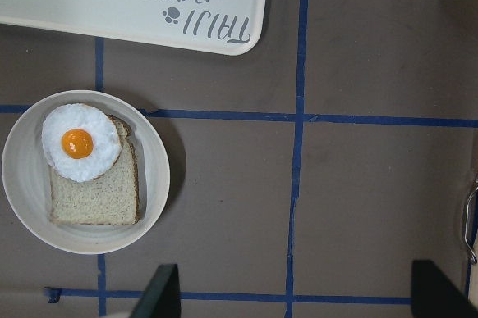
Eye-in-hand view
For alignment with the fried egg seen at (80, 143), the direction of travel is left.
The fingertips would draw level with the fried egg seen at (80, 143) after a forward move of 11.1 inches.
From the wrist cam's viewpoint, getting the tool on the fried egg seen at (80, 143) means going up.
